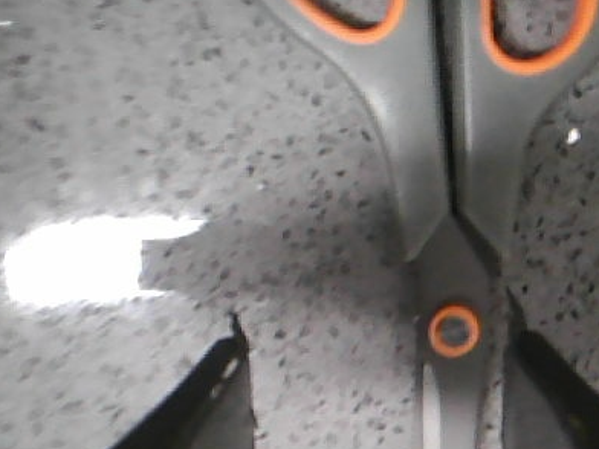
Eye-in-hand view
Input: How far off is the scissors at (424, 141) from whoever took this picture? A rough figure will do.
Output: about 15 cm
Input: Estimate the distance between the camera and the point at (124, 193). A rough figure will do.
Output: about 16 cm
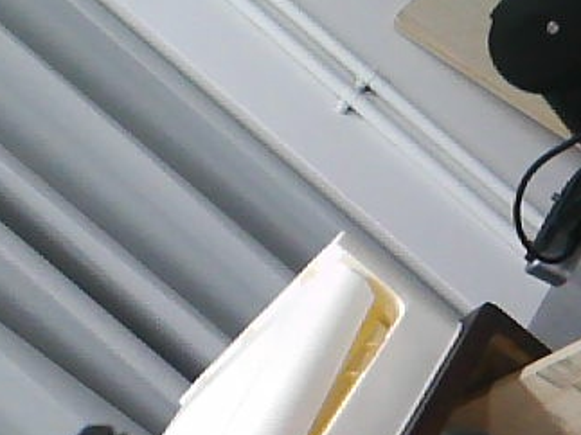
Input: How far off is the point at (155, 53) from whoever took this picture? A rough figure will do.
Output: about 106 cm
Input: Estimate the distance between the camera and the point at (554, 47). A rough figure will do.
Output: about 43 cm
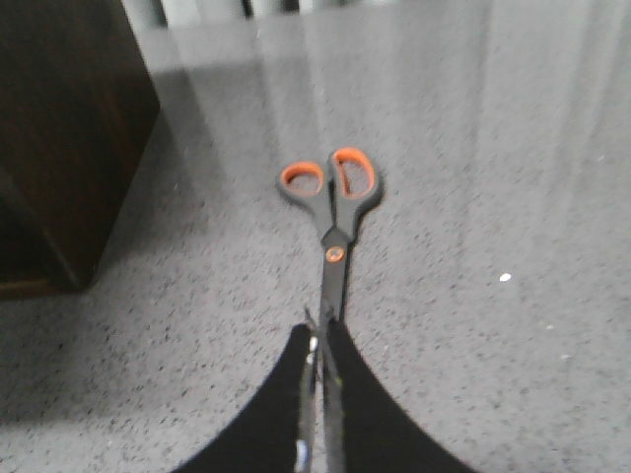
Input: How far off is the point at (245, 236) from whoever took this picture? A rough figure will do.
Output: about 34 cm
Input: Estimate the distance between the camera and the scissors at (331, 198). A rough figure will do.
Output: about 35 cm
